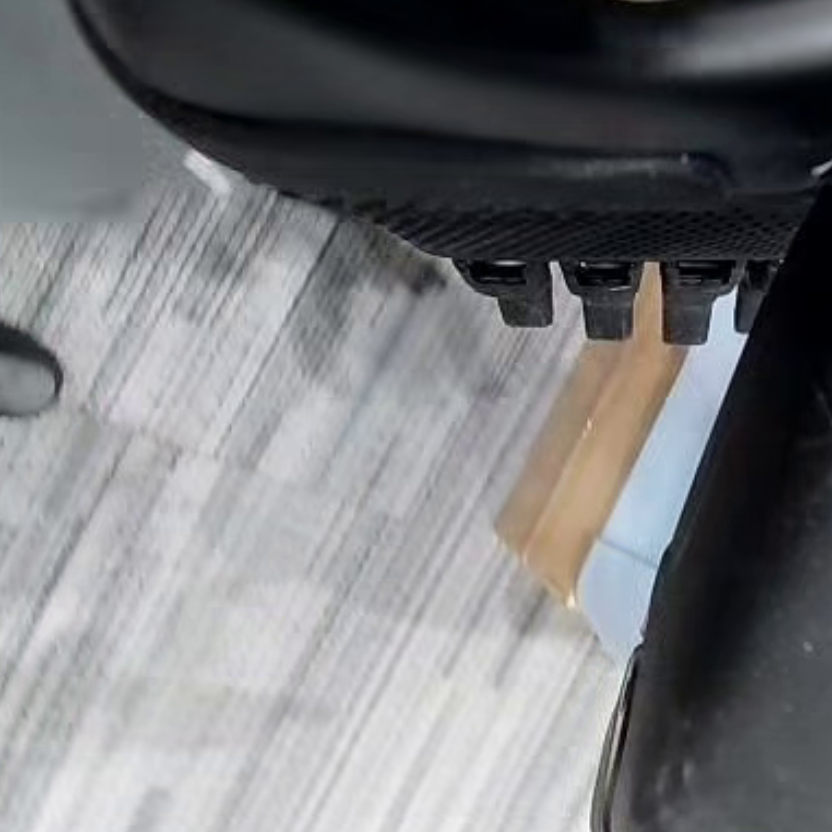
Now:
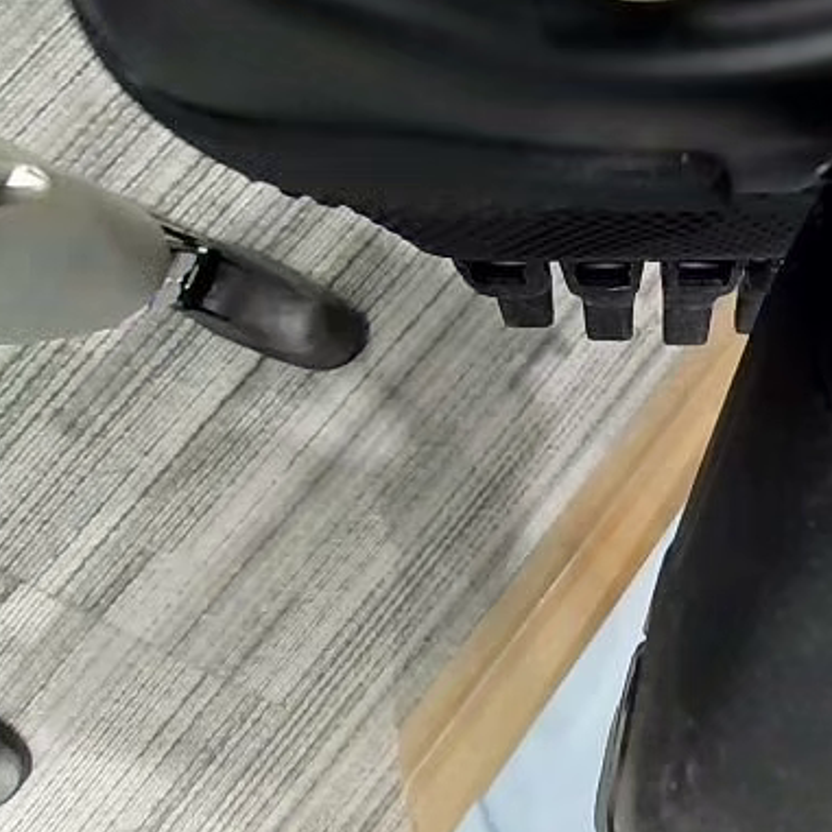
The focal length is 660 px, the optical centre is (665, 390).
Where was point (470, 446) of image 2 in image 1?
hidden
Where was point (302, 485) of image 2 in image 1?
[395, 344]
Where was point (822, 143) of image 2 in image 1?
on the gripper
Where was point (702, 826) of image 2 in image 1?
on the gripper
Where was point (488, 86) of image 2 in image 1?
on the gripper
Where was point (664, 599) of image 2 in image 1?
on the gripper
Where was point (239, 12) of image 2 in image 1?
on the gripper
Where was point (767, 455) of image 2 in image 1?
on the gripper
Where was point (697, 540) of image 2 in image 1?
on the gripper
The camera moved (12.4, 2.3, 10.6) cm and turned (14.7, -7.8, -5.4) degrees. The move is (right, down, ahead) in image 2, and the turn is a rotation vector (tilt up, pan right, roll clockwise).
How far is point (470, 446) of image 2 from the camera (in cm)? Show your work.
In image 1: hidden, so can't triangulate
Estimated depth: about 57.2 cm
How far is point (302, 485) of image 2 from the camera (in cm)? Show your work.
In image 1: (395, 344)
Lens distortion: small
Corrected for the turn = (395, 344) rotated by (-14.7, 7.8, 5.4) degrees = (490, 493)
Parallax in x = 490 - 302 = 188 px
Pixels from centre = 490 - 665 = -175 px
Depth = (focal length * move right - pixels from centre * move ahead) / parallax = (660 * 12.4 - (-175) * 10.6) / 188 = (8184 - (-1855)) / 188 = 10039 / 188 = 53.4 cm
